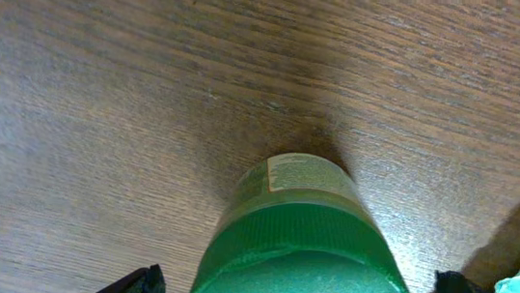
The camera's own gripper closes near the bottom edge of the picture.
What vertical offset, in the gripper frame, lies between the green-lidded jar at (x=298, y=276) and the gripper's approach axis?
2 cm up
